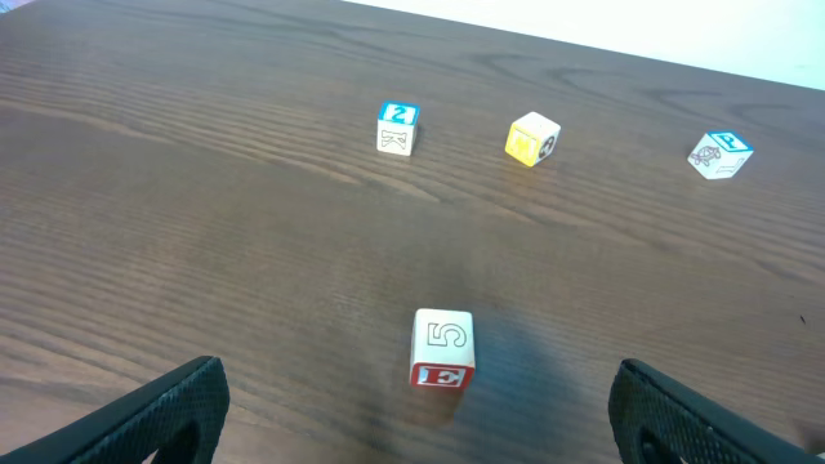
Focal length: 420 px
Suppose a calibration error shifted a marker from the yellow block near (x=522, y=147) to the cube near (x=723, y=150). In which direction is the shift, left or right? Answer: Right.
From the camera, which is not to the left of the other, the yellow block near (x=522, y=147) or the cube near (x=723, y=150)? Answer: The cube.
